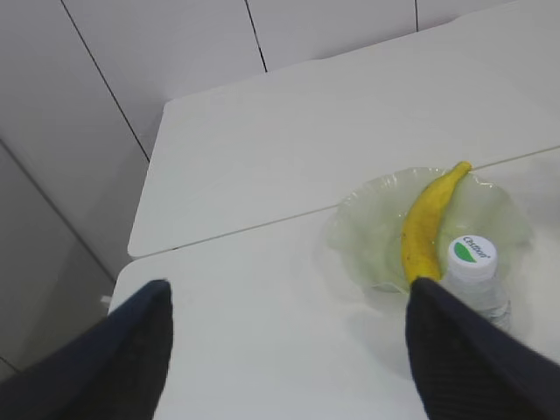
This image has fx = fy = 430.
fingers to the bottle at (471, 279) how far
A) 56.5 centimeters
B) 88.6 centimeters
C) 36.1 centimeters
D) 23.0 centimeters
D
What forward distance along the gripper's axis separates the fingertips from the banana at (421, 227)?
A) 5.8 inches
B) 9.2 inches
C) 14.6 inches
C
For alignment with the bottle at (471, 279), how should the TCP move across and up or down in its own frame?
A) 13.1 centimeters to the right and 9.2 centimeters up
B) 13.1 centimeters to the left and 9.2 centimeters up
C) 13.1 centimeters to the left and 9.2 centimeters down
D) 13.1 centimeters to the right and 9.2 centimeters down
D
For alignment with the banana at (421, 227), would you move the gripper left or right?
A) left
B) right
B
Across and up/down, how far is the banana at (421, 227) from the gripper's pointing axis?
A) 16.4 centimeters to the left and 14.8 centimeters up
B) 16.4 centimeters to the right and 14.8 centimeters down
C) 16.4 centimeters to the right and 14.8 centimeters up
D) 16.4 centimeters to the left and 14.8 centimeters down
B
